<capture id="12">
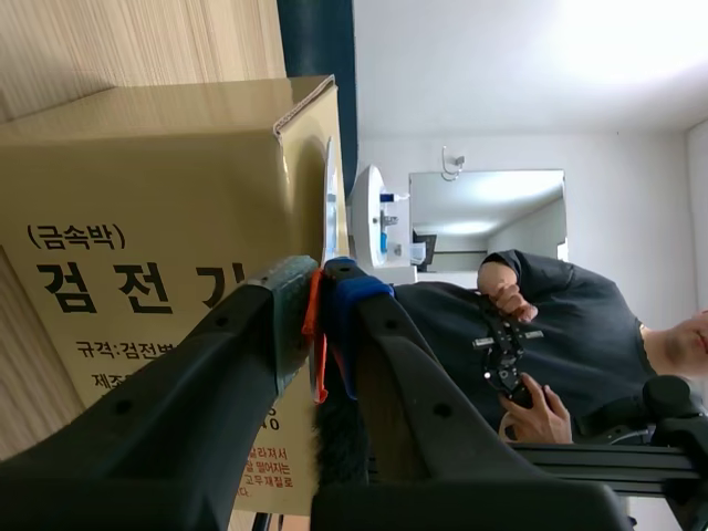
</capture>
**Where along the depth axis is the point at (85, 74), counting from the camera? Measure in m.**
0.18 m

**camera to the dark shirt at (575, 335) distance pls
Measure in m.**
1.00 m

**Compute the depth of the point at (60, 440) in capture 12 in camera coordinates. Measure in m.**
0.06 m

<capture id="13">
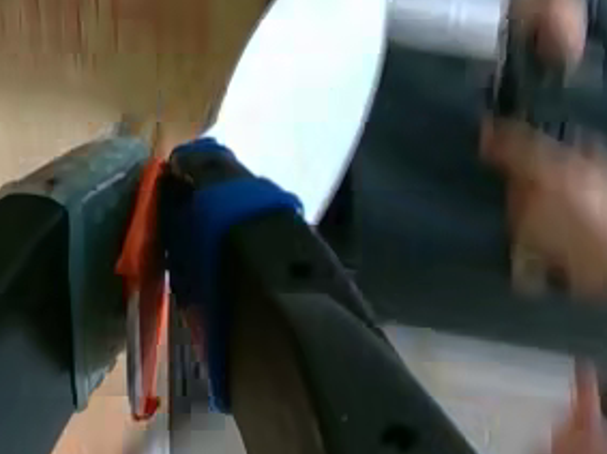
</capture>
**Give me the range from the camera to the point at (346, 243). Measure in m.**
0.85 m

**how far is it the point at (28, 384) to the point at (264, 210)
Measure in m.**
0.03 m

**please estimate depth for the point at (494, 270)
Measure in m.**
0.86 m

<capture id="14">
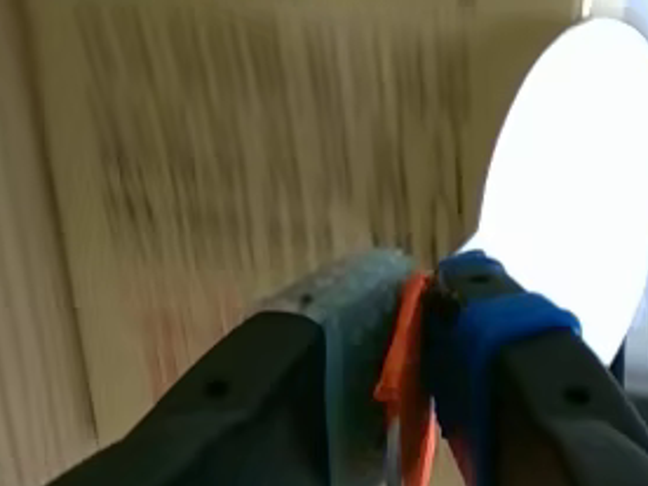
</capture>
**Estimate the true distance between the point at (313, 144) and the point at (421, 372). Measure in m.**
0.07 m

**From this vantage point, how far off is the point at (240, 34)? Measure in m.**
0.17 m

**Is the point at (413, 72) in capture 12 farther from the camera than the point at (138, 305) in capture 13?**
yes

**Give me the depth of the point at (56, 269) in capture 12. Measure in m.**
0.14 m

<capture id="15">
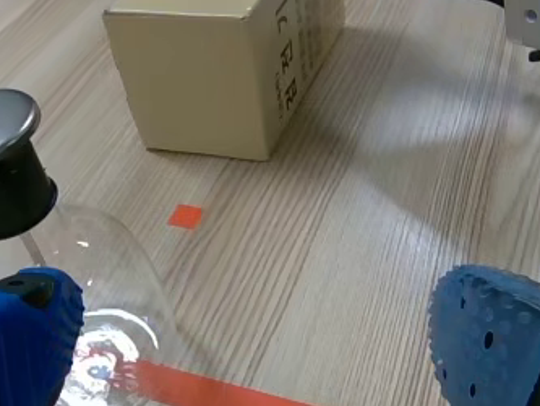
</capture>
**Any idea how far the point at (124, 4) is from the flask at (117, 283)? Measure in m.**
0.19 m

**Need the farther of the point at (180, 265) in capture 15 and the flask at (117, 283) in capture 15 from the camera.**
the point at (180, 265) in capture 15

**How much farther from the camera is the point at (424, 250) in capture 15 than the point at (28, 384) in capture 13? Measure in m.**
0.26 m

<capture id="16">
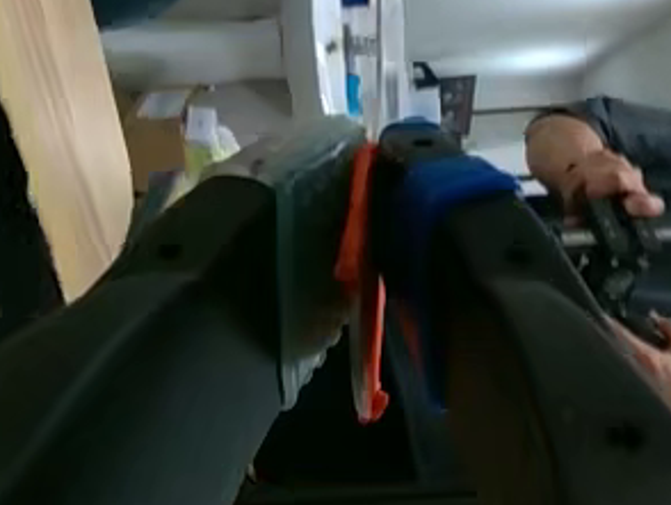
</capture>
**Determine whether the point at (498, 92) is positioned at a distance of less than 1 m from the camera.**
no

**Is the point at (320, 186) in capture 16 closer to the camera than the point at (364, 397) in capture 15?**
yes

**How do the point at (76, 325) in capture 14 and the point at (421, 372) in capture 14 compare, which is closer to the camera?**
the point at (421, 372) in capture 14

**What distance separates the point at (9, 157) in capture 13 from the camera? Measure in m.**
0.30 m

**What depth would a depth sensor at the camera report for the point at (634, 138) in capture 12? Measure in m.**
2.53 m

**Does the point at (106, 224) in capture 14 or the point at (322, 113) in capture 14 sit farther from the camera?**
the point at (106, 224) in capture 14

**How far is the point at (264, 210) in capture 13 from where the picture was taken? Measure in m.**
0.10 m

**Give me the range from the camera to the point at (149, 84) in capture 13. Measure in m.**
0.16 m

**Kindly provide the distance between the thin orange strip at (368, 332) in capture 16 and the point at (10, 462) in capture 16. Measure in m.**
0.06 m

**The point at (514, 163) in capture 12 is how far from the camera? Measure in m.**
2.65 m

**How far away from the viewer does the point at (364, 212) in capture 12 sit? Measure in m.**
2.42 m

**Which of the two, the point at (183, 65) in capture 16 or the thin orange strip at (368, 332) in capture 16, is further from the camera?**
the point at (183, 65) in capture 16

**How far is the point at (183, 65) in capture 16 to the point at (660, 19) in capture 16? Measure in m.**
1.57 m

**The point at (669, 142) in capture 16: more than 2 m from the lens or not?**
no

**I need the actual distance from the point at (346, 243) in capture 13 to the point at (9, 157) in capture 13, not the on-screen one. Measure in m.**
0.57 m

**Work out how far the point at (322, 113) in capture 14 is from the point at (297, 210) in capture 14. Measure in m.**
0.02 m

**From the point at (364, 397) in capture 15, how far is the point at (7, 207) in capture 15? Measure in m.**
0.18 m

